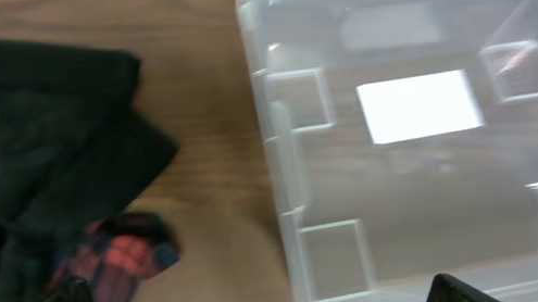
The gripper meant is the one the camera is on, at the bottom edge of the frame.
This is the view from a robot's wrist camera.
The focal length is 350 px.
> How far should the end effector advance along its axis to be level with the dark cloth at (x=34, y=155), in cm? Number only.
18.1
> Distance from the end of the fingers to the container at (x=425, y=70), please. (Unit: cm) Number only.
39.3
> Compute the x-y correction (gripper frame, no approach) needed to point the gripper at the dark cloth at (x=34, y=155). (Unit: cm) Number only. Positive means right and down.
-17.2, 4.0
